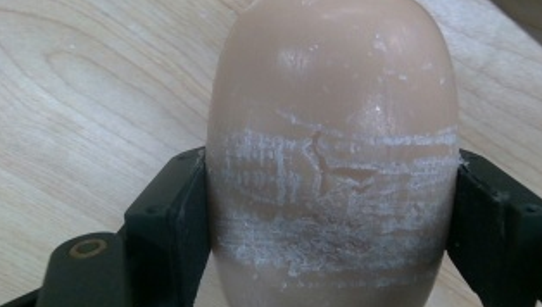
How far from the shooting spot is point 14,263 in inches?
6.17

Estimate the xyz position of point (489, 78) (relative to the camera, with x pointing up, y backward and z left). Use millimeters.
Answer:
(25, -118, -72)

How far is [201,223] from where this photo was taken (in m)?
0.080

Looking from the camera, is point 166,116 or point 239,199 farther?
point 166,116

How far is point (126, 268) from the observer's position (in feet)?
0.206

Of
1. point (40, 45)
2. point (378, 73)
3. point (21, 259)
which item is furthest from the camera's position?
point (21, 259)

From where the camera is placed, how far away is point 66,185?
0.473 feet

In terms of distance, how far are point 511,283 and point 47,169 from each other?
14.9cm

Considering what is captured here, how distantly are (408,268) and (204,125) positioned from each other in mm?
84

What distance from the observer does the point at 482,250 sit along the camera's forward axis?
0.235ft

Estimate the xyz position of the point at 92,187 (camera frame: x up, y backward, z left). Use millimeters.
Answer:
(-12, -143, 65)

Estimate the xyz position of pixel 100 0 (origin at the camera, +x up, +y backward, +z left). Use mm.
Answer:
(48, -122, 53)

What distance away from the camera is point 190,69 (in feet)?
0.414

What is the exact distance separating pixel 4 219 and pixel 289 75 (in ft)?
0.458

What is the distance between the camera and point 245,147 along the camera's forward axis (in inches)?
2.79

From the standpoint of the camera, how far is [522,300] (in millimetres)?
67

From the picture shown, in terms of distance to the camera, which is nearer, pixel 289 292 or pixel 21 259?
pixel 289 292

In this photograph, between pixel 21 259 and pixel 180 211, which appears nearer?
pixel 180 211

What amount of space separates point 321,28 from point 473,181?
0.044 metres

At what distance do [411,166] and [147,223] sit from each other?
0.048m

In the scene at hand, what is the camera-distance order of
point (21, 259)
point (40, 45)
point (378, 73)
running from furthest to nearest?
point (21, 259) > point (40, 45) > point (378, 73)

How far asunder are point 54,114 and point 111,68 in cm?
2.8

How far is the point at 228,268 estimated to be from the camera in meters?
0.078
